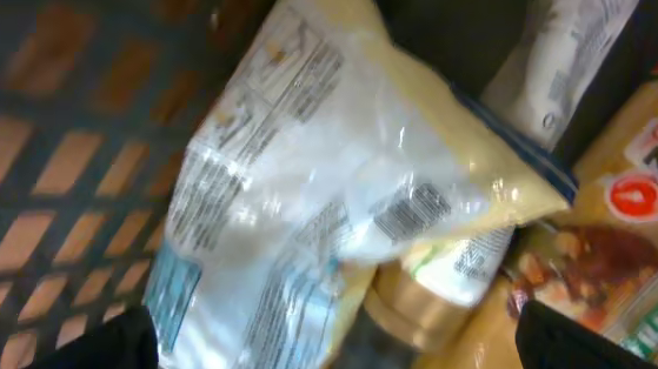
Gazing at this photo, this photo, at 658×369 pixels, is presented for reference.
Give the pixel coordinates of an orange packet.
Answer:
(656,178)

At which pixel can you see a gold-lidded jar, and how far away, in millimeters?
[433, 300], 165 millimeters

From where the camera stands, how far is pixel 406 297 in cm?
16.9

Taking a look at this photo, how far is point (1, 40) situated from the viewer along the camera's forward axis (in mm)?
103

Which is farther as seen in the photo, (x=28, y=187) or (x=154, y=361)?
(x=28, y=187)

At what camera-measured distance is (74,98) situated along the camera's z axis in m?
0.127

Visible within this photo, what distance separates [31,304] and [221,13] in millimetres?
145

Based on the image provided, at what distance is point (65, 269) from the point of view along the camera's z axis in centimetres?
16.6

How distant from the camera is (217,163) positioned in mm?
151

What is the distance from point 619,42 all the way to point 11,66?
0.244m

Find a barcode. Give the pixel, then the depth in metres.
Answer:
[414, 212], 0.143 metres

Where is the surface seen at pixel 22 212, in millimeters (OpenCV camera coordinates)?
(-107, 10, 135)

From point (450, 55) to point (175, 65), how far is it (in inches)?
5.25

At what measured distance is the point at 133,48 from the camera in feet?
0.438

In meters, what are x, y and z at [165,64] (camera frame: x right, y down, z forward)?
(-0.062, -0.046, 0.147)

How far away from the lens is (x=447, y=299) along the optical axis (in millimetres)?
164

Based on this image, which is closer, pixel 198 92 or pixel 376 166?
pixel 376 166

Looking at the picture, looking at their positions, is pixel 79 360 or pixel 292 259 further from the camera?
pixel 292 259

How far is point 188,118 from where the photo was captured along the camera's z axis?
173mm

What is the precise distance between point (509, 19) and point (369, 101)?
10.3 cm
